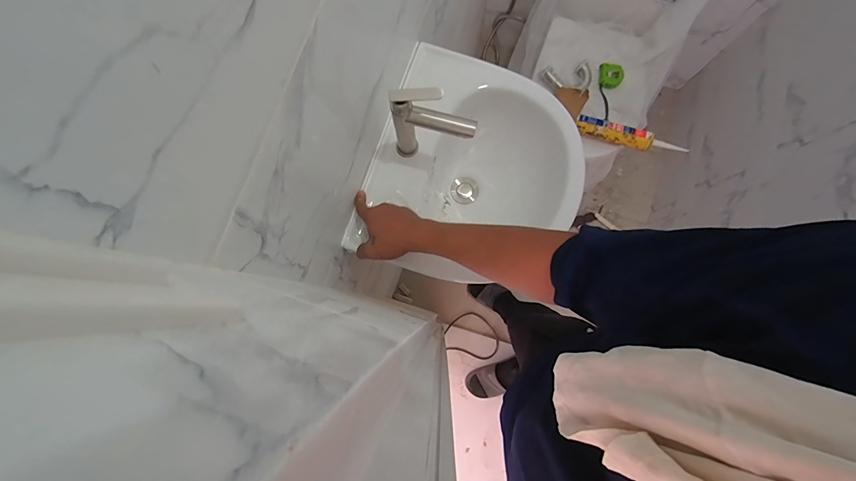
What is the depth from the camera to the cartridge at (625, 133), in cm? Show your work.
Edges: (575, 123), (688, 151)
Real size across the view ≈ 32.5 cm
Size in the image = √((688 - 575)² + (151 - 123)²) = 116 px
Focal length ≈ 370 px
Distance from the camera = focal length × real size / size in the image = 370 × 32.5 / 116 = 103.7 cm
